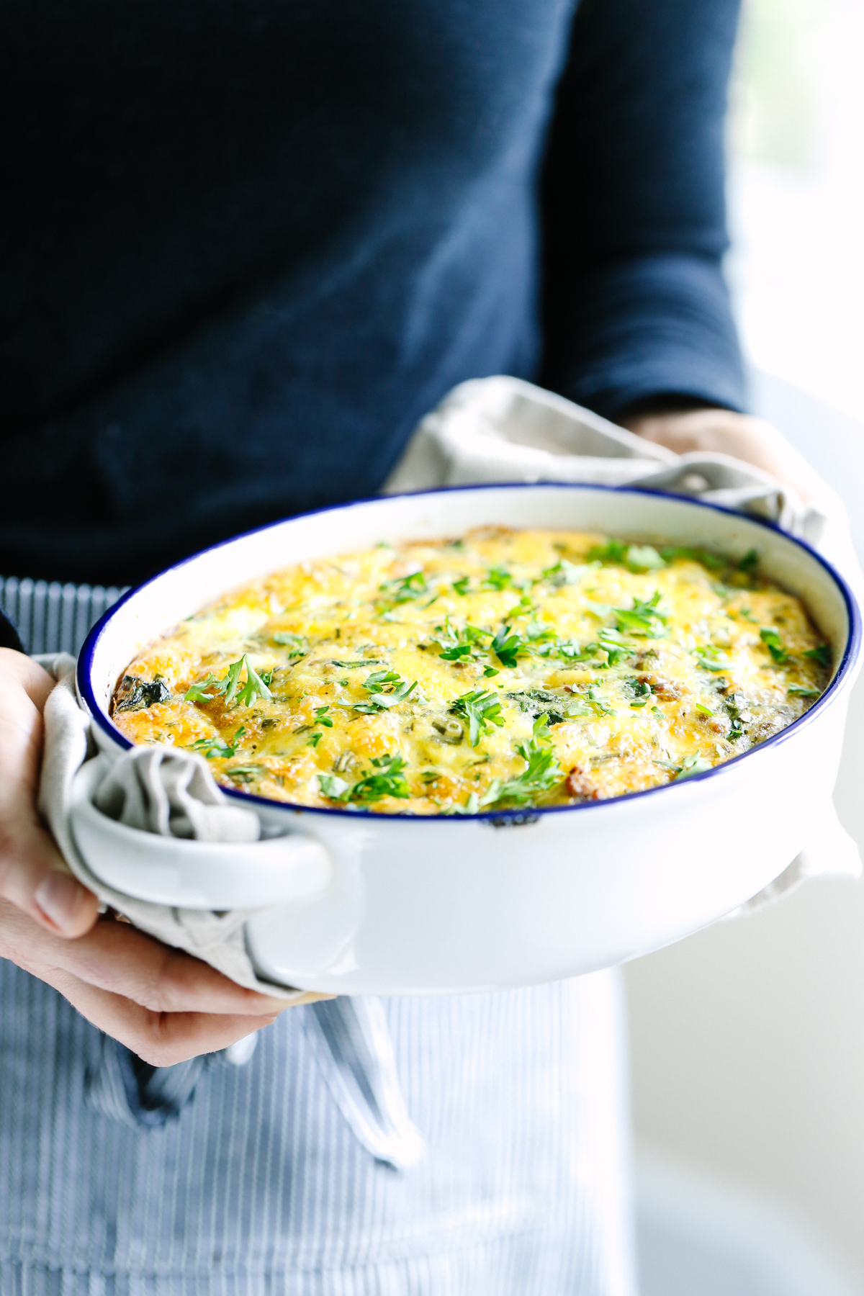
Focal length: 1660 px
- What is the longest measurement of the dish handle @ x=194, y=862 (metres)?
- 0.085 metres
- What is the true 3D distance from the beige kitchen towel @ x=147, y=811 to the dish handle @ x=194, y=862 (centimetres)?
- 3.0 centimetres
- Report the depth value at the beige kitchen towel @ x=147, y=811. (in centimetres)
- 55.6 centimetres
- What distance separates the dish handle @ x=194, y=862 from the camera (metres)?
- 0.538 metres
